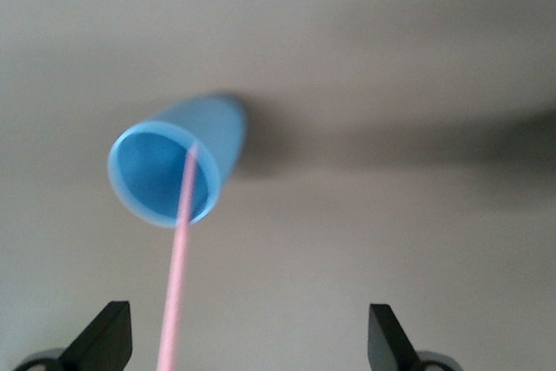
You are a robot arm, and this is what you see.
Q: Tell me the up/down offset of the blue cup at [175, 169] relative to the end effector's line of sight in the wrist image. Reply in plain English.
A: Approximately 4.0 centimeters up.
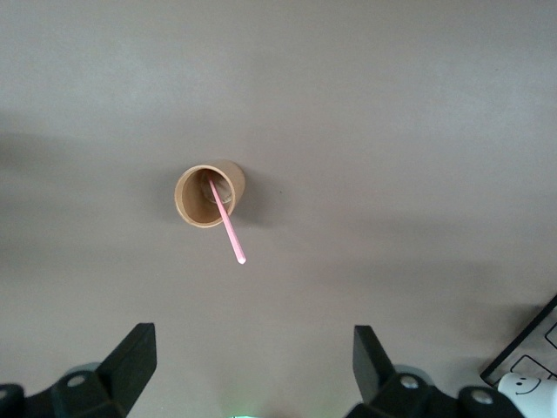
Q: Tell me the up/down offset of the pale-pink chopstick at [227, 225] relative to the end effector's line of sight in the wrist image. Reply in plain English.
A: Approximately 1.0 centimeters up.
